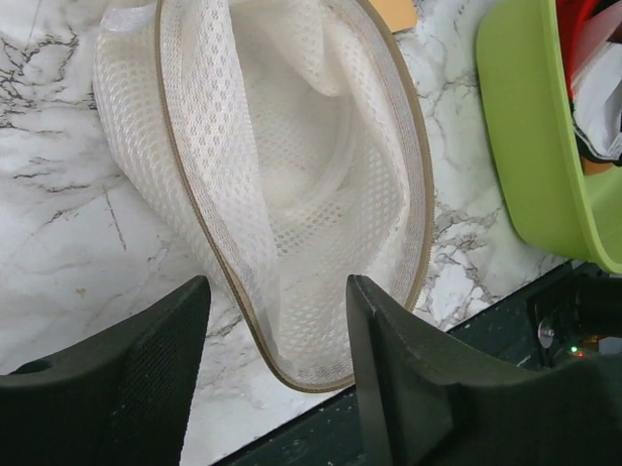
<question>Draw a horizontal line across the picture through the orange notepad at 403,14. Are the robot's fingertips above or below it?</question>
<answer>Below.</answer>
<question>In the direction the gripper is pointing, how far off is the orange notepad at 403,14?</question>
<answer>Approximately 9.7 inches.</answer>
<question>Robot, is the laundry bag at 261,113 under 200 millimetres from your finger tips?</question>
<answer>Yep.</answer>
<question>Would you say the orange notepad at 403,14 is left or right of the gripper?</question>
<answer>Right.</answer>
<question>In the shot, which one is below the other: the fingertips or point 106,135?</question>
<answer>The fingertips.</answer>
